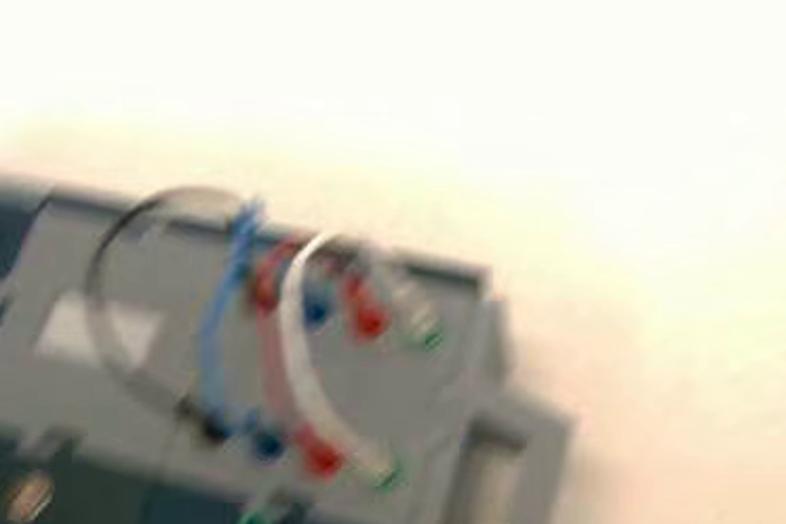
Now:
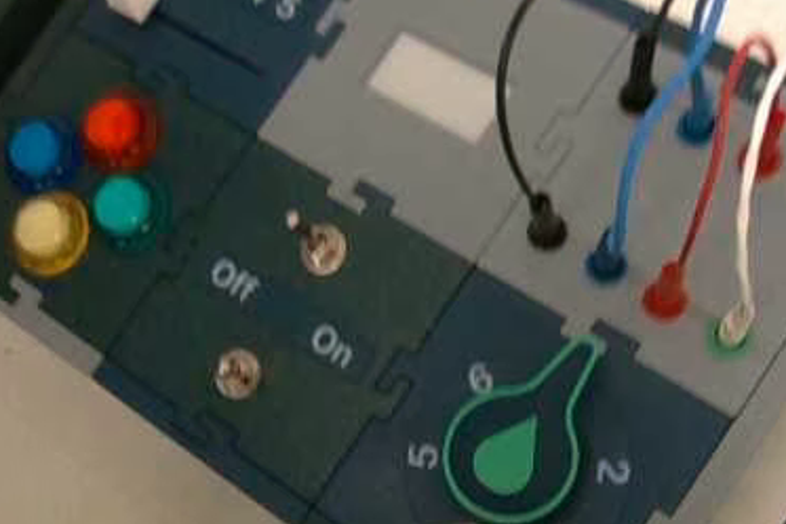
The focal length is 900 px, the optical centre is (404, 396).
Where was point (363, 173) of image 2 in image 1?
[50, 421]
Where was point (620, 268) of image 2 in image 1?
[279, 442]
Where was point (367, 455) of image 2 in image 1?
out of view
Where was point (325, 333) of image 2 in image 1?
out of view
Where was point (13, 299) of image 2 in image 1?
out of view
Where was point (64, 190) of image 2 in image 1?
out of view
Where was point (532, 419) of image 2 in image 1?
out of view
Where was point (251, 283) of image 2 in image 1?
out of view
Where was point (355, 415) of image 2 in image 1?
out of view
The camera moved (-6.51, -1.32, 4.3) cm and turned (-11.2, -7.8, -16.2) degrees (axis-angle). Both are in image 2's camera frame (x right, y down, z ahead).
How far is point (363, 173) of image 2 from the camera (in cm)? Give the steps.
In image 1: (50, 421)
Lens distortion: small
With the camera's turn undone = (50, 421) rotated by (11.2, 7.8, 16.2) degrees = (209, 167)
Parallax in x = 209 - 363 = -154 px
Pixels from centre = 209 - 404 = -195 px
Depth = (focal length × move right - pixels from centre × move ahead) / parallax = (900 × (-6.51) - (-195) × 4.3) / (-154) = (-5859 - (-838.5)) / (-154) = -5020.5 / (-154) = 32.6 cm
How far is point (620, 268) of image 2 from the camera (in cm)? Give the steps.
In image 1: (279, 442)
Lens distortion: small
With the camera's turn undone = (279, 442) rotated by (11.2, 7.8, 16.2) degrees = (417, 248)
Parallax in x = 417 - 620 = -203 px
Pixels from centre = 417 - 404 = 13 px
Depth = (focal length × move right - pixels from centre × move ahead) / parallax = (900 × (-6.51) - 13 × 4.3) / (-203) = (-5859 - 55.9) / (-203) = -5914.9 / (-203) = 29.1 cm
